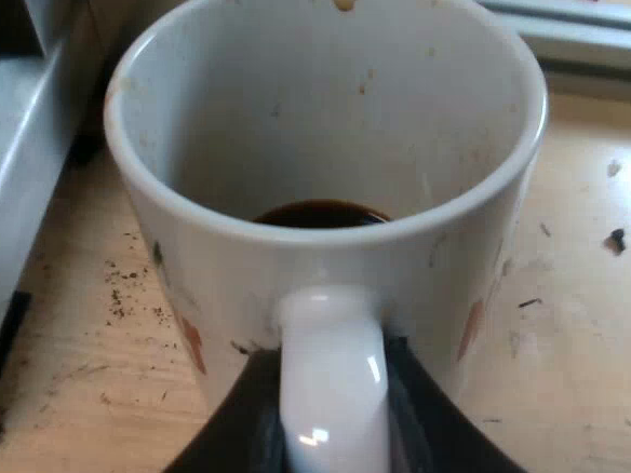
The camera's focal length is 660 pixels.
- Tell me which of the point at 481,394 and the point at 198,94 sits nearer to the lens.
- the point at 198,94
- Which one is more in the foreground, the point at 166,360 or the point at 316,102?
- the point at 316,102
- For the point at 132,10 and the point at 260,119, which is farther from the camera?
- the point at 132,10
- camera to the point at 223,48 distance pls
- 149 millimetres
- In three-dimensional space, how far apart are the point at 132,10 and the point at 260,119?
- 132 millimetres
